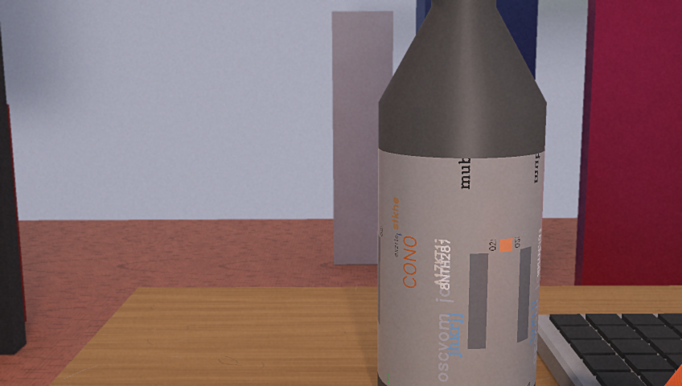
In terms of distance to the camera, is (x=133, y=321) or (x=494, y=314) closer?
(x=494, y=314)

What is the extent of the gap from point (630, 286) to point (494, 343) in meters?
0.25

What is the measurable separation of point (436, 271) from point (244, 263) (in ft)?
11.65

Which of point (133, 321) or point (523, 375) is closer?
point (523, 375)

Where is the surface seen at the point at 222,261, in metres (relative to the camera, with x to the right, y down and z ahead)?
(-0.593, 0.344, 3.828)

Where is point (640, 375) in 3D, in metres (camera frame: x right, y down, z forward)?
(0.129, 0.079, 0.329)

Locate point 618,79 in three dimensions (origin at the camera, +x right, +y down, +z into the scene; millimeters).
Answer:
(805, -330, 2217)

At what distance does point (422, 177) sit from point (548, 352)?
13.4 centimetres

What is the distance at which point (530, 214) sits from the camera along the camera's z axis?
11.76 inches

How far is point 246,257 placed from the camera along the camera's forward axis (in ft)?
12.80

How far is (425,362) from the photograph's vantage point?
30.4 cm

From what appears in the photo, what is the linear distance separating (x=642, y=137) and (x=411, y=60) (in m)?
2.13

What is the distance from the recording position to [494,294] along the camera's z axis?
0.29 m

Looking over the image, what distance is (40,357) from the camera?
102.90 inches

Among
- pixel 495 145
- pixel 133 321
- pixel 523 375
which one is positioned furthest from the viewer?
pixel 133 321

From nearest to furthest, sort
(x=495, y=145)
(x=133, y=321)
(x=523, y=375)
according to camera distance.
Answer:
1. (x=495, y=145)
2. (x=523, y=375)
3. (x=133, y=321)

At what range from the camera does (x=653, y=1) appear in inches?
85.75

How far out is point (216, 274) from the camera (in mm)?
3601

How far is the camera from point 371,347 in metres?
0.40

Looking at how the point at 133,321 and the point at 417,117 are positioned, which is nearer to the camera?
the point at 417,117

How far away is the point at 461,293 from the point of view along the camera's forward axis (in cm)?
29.4

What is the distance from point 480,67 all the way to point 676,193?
220.1cm

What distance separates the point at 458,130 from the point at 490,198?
29 mm
